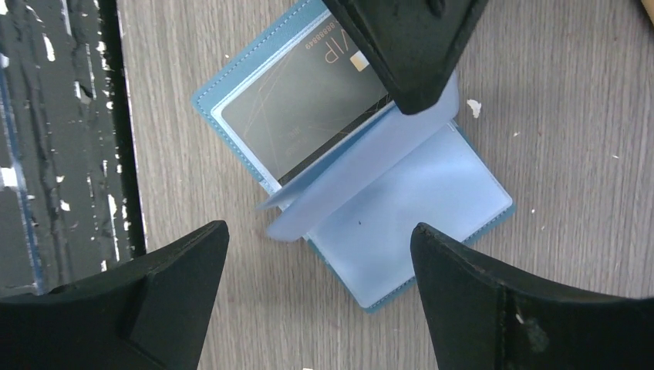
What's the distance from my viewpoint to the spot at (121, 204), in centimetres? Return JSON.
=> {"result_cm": 19.5}
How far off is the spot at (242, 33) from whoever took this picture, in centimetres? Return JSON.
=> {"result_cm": 17.7}
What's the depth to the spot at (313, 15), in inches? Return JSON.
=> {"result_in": 6.5}
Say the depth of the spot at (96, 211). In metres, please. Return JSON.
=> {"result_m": 0.196}
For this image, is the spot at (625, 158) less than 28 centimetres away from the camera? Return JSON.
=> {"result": true}
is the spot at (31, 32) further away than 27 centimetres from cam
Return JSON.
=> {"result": false}
